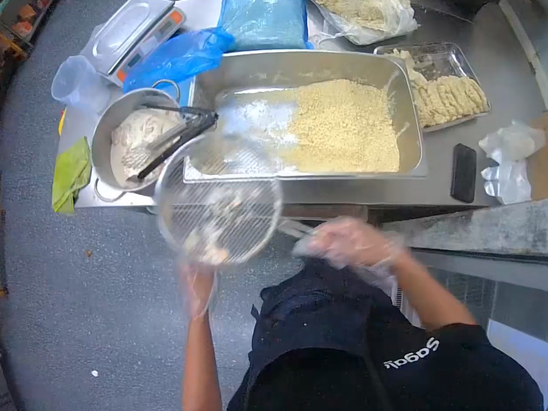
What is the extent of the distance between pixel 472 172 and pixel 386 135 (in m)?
0.299

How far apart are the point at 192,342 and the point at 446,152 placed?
2.630 feet

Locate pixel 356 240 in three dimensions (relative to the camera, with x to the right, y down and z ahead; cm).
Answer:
(11.7, 4.9, 36.9)

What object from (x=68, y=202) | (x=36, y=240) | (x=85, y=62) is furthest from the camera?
(x=36, y=240)

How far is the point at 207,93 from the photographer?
63.3 cm

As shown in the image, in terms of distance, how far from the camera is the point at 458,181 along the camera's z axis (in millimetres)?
641

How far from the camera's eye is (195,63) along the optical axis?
526 mm

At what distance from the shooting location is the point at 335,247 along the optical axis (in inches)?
15.11

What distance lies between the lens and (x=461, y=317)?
0.980ft

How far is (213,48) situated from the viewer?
1.787 feet

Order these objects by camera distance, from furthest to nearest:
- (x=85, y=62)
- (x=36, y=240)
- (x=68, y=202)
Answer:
(x=36, y=240) > (x=68, y=202) > (x=85, y=62)

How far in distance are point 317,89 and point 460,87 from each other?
444 millimetres

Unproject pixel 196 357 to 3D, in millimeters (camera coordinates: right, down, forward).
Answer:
(-141, 276, 423)

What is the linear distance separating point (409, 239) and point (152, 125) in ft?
3.305

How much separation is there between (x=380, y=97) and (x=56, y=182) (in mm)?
976

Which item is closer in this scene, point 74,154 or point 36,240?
point 74,154

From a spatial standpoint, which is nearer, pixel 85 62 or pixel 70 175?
pixel 85 62

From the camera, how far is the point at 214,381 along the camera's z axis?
409 millimetres

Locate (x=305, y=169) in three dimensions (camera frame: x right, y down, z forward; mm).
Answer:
(77, -89, 658)

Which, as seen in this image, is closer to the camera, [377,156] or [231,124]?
[377,156]

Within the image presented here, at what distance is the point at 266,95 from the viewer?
26.90 inches

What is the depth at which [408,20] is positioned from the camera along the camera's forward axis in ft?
1.991

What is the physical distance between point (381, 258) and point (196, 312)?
1.117 feet
